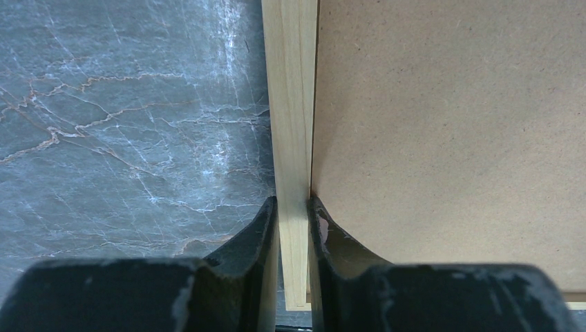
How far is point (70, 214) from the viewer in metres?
0.171

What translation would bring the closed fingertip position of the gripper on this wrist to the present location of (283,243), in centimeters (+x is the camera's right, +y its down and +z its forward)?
(-0.6, 2.5, 2.4)

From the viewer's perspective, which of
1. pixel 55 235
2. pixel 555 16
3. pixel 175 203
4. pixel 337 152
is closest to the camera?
pixel 555 16

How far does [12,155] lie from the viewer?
140mm

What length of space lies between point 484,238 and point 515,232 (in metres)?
0.017

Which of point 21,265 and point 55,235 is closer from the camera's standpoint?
point 55,235

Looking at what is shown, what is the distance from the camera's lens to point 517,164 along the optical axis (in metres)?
0.138

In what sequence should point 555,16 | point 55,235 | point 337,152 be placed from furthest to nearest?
point 55,235
point 337,152
point 555,16

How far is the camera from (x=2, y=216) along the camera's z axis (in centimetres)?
17.2

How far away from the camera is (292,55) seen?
0.325ft

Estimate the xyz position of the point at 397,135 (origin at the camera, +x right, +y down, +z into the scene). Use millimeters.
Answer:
(42, -13, 127)

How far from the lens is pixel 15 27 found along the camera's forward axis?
0.328 feet

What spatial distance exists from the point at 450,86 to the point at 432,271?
0.322ft

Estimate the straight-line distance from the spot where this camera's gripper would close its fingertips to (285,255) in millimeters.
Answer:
48

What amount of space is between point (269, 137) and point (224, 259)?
69 millimetres

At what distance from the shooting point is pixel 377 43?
0.328 feet

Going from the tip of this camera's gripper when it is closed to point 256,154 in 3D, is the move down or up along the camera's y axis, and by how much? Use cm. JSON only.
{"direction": "up", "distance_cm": 2.4}

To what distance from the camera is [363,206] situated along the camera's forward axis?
0.524 ft

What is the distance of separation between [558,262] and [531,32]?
0.580ft

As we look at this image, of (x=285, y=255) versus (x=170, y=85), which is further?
(x=285, y=255)

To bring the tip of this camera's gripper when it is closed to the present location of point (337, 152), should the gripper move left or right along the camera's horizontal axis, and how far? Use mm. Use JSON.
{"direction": "right", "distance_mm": 20}

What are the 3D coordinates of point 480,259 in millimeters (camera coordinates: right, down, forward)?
(121, 62, 197)

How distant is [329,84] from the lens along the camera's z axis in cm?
11.1

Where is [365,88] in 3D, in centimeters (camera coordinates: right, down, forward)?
(2.5, -2.9, 11.2)

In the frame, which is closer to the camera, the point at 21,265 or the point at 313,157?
the point at 313,157

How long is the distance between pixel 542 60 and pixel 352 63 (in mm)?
67

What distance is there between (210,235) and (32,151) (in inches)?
3.89
